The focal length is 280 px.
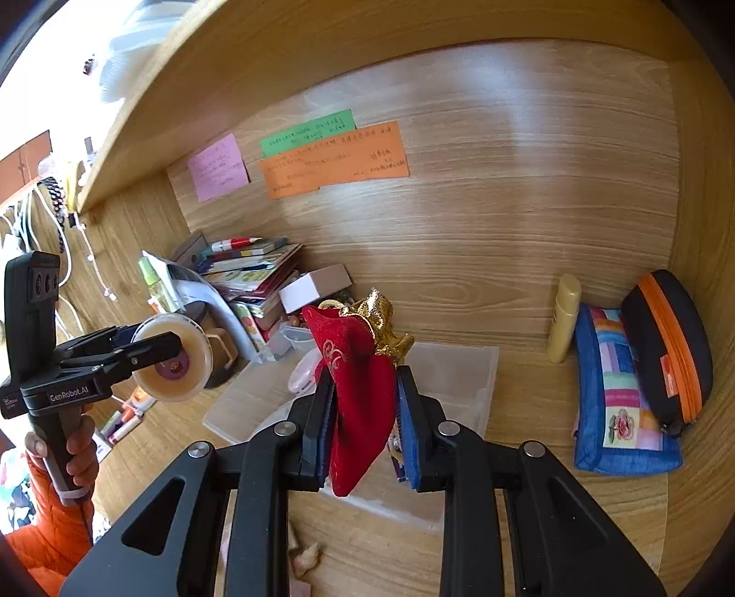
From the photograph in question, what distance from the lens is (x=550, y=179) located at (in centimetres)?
21.8

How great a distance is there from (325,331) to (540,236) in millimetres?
266

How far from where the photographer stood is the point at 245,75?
0.519 feet

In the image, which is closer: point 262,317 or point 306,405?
point 306,405

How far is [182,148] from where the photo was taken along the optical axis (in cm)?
31.2

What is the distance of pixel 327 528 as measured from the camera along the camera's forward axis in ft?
0.656

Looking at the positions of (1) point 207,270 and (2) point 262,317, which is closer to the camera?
(2) point 262,317

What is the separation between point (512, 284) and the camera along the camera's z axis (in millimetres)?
306

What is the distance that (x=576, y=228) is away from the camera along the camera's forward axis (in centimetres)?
23.0

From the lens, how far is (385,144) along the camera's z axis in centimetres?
27.3

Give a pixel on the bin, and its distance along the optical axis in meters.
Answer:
(464,381), 0.268 meters

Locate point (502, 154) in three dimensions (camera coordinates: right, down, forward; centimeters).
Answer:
(13.9, -14.9, 22.7)

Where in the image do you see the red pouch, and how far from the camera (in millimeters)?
(362, 394), 104 millimeters

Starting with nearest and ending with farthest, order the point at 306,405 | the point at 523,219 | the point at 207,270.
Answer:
the point at 306,405 < the point at 523,219 < the point at 207,270

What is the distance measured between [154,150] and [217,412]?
0.365 m

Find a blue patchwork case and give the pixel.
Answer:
(616,394)

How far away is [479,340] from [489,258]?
0.377 ft

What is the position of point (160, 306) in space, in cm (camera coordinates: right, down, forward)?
(-33.4, 0.3, 38.4)

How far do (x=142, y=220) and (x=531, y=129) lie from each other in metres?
0.620

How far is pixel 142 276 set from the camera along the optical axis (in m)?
0.420
